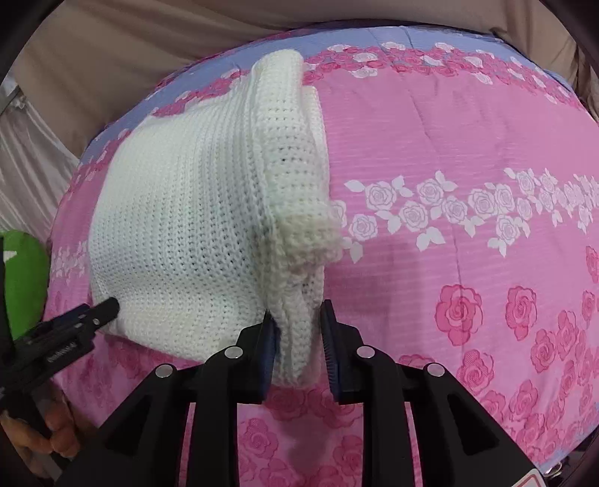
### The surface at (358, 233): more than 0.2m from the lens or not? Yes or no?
no

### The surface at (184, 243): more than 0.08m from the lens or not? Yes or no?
yes

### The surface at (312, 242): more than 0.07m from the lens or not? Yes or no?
yes

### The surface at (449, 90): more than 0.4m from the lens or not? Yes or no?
no

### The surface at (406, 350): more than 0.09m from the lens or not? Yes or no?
yes

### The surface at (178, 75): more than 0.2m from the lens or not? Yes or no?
yes

